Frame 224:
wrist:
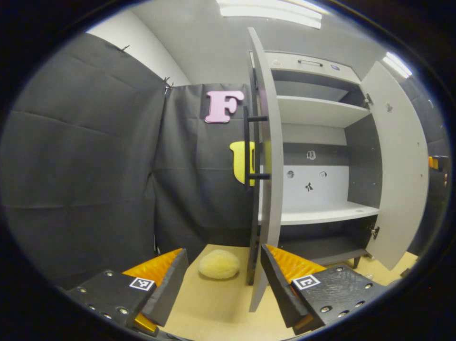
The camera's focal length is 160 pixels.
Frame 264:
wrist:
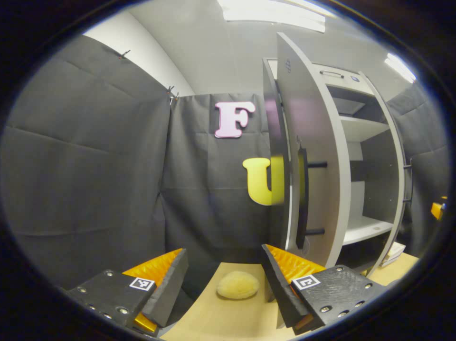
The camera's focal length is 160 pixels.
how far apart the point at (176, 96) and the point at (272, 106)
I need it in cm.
97.9 cm
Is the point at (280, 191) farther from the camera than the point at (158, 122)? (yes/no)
no
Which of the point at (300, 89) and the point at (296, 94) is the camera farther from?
the point at (296, 94)
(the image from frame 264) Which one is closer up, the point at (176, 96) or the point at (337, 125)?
the point at (337, 125)
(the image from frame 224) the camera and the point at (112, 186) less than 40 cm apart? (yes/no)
no
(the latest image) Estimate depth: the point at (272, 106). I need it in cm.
51.9 cm
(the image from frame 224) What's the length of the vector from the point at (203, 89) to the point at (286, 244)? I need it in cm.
135.5 cm
